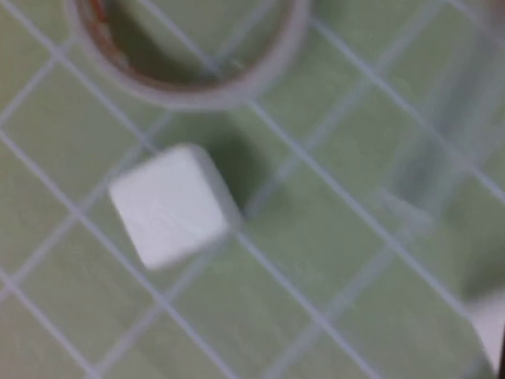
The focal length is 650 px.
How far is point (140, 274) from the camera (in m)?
0.28
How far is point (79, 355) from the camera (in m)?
0.28
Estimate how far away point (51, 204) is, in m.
0.28
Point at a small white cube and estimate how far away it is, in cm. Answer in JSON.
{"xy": [176, 208], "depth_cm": 25.0}
